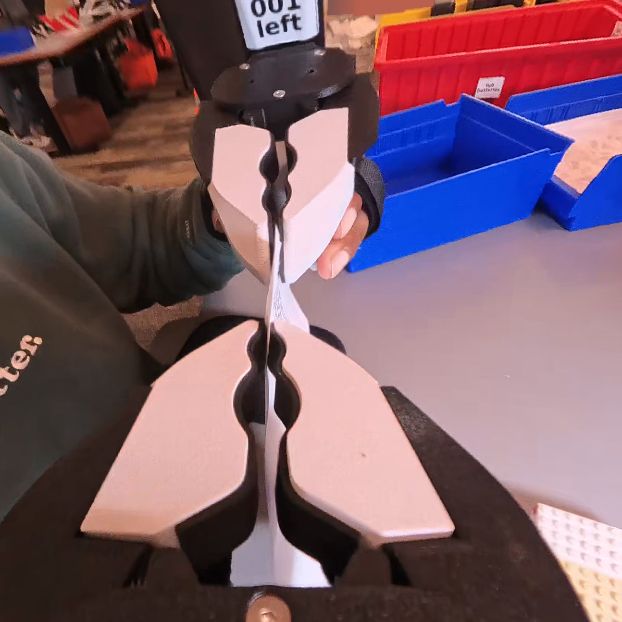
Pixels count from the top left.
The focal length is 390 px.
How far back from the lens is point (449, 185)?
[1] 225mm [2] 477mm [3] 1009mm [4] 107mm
2
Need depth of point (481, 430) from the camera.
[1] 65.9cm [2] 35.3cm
2
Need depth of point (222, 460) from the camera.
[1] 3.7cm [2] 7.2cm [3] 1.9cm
2
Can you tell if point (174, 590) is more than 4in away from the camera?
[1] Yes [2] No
2
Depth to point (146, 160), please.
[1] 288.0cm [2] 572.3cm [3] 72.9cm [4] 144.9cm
1
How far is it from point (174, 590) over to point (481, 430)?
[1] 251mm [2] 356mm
2
